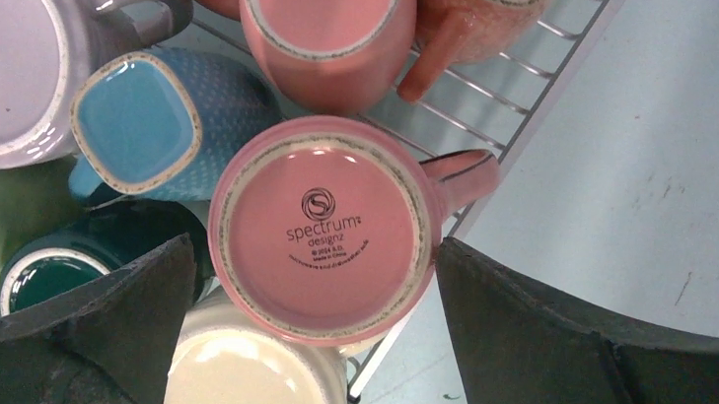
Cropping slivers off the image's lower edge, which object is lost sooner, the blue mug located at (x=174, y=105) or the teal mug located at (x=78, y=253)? the teal mug
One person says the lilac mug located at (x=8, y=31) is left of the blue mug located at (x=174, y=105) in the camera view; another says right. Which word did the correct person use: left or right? left
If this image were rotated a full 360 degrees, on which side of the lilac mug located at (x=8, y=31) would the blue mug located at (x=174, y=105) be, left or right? right
